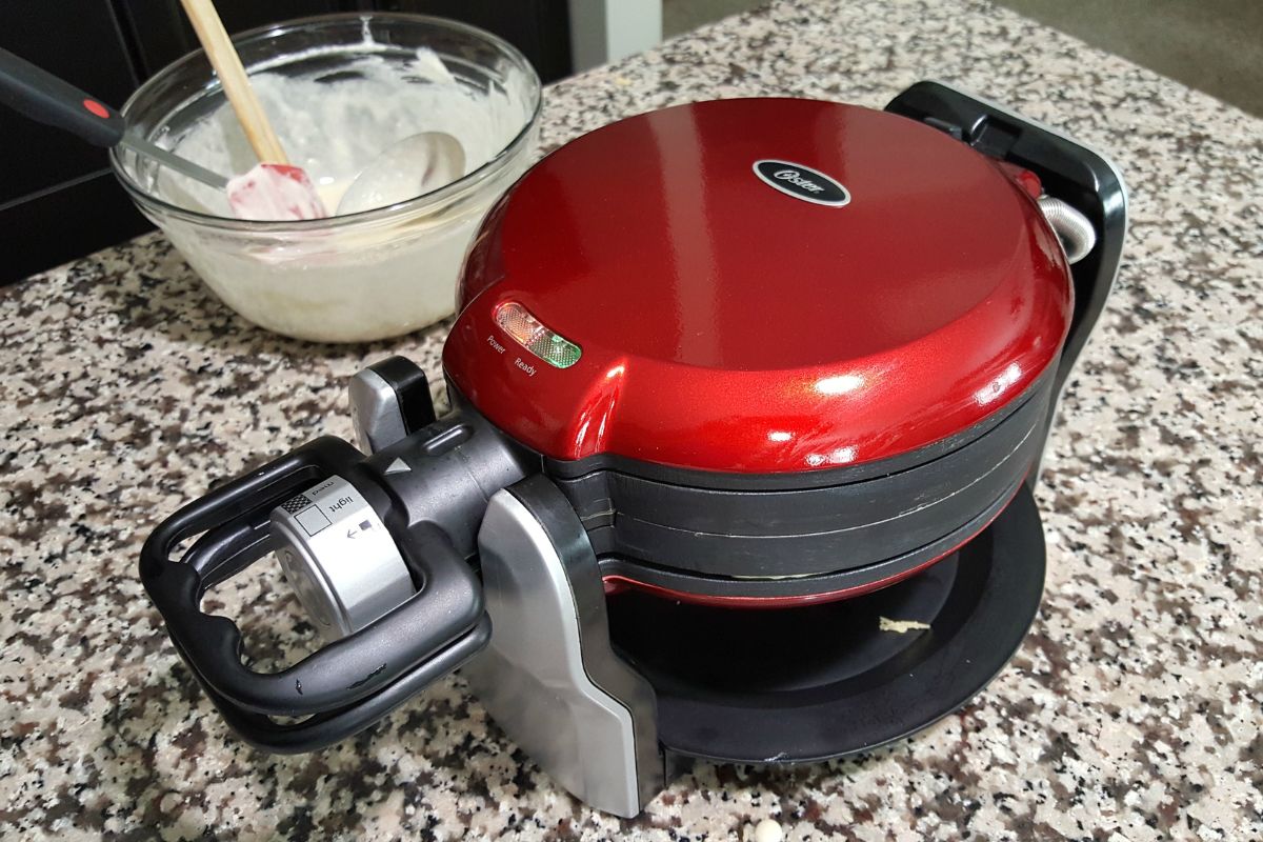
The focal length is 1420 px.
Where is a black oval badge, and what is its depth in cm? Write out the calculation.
Pixel: (802, 182)
Endpoints: (754, 165), (850, 200)
Size in pixels = sqrt((850 - 754)**2 + (200 - 165)**2) = 102 px
Actual size ~ 3.8 cm
Depth = focal length * actual size / size in pixels = 1420 * 3.8 / 102 = 52.9 cm
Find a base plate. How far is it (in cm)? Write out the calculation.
Pixel: (836, 653)
Endpoints: (658, 702), (1037, 600)
Size in pixels = sqrt((1037 - 658)**2 + (702 - 600)**2) = 392 px
Actual size ~ 15.4 cm
Depth = focal length * actual size / size in pixels = 1420 * 15.4 / 392 = 55.8 cm
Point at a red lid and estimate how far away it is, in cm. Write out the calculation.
Pixel: (762, 291)
Endpoints: (463, 305), (1065, 271)
Size in pixels = sqrt((1065 - 463)**2 + (305 - 271)**2) = 603 px
Actual size ~ 20.7 cm
Depth = focal length * actual size / size in pixels = 1420 * 20.7 / 603 = 48.7 cm
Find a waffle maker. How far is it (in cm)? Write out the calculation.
Pixel: (694, 445)
Endpoints: (216, 703), (1118, 219)
Size in pixels = sqrt((1118 - 216)**2 + (703 - 219)**2) = 1024 px
Actual size ~ 35.2 cm
Depth = focal length * actual size / size in pixels = 1420 * 35.2 / 1024 = 48.8 cm
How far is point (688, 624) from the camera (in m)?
0.57
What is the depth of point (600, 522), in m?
0.48
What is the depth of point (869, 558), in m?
0.49
